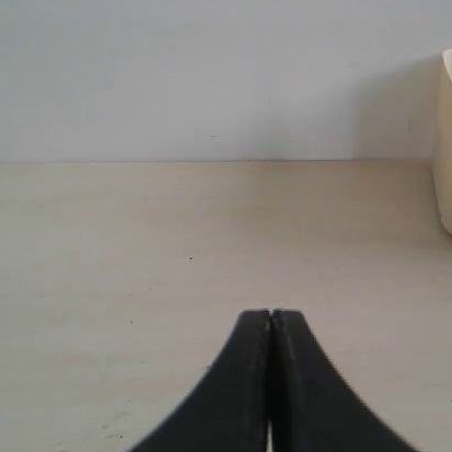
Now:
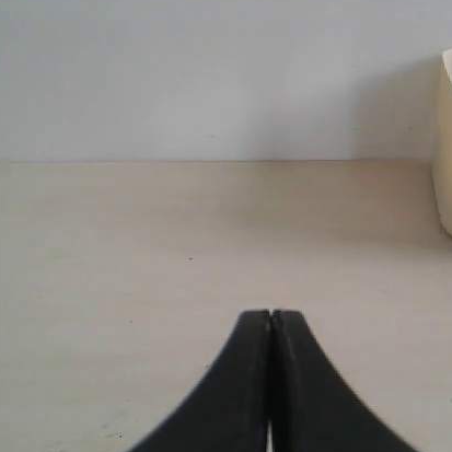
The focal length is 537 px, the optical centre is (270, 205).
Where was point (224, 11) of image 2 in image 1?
[224, 11]
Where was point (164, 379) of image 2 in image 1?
[164, 379]
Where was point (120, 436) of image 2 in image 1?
[120, 436]
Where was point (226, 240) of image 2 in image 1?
[226, 240]
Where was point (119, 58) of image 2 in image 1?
[119, 59]
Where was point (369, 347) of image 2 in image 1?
[369, 347]
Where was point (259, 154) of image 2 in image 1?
[260, 155]
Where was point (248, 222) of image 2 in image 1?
[249, 223]
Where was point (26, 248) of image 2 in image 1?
[27, 249]
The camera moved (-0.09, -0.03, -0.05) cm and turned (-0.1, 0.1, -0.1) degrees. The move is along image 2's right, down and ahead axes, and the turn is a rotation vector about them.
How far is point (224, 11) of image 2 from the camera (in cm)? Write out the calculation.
Same point in image 1: (224, 11)
Lens distortion: small
Without the rotation = (224, 11) rotated by (0.1, -0.1, 0.1) degrees = (223, 10)
Shift in x = 223 - 224 = -1 px, too small to triangulate
Depth by eye ~ 60.2 cm
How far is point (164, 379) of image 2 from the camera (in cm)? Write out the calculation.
Same point in image 1: (164, 379)
Lens distortion: small
Without the rotation = (164, 379) rotated by (0.1, -0.1, 0.1) degrees = (163, 378)
Shift in x = 163 - 164 = -1 px, too small to triangulate
Depth by eye ~ 37.1 cm
